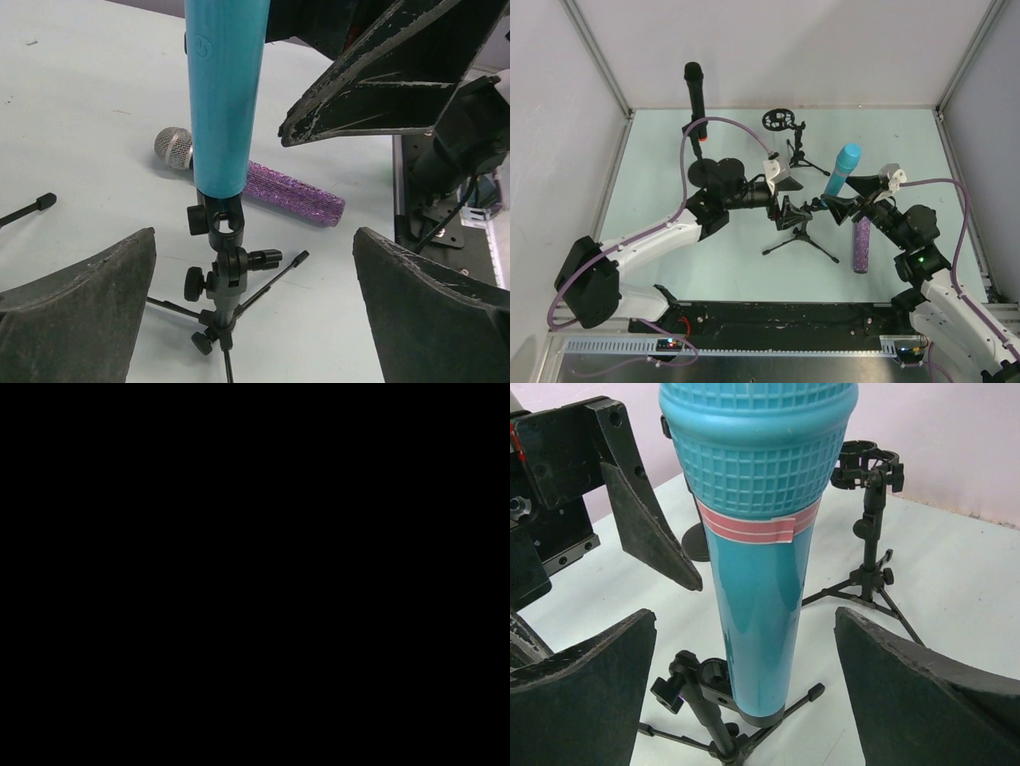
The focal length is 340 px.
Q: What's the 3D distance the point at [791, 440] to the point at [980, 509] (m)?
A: 0.636
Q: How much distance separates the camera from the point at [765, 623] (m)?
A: 0.126
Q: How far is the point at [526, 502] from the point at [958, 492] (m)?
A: 0.628
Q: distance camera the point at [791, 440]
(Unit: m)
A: 0.068
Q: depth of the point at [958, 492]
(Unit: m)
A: 0.599
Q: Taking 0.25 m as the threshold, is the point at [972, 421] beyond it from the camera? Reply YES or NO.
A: YES
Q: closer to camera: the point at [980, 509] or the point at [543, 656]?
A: point at [543, 656]
